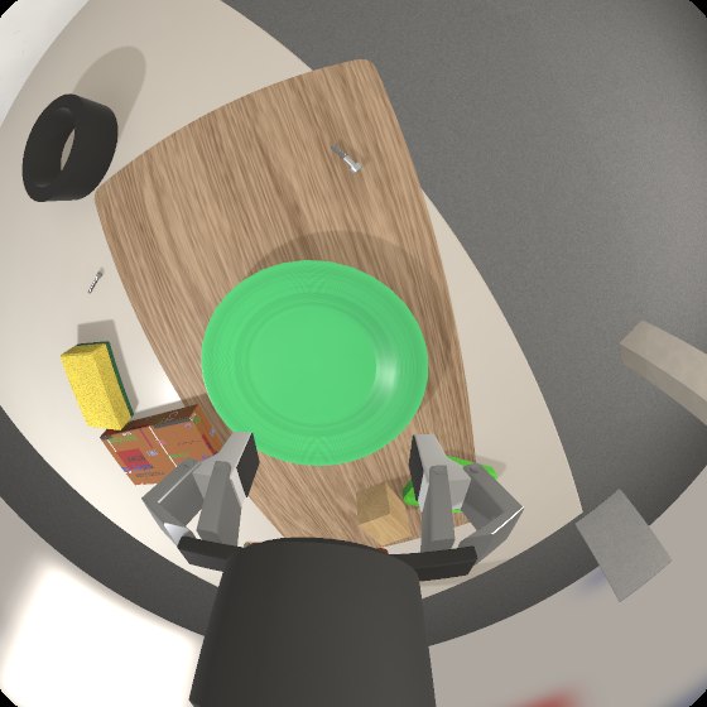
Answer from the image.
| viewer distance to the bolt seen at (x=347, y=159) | 19.6 cm. |
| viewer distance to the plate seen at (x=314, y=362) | 26.5 cm. |
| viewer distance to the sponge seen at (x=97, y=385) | 23.4 cm. |
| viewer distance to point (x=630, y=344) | 90.9 cm. |
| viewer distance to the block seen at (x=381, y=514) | 29.4 cm. |
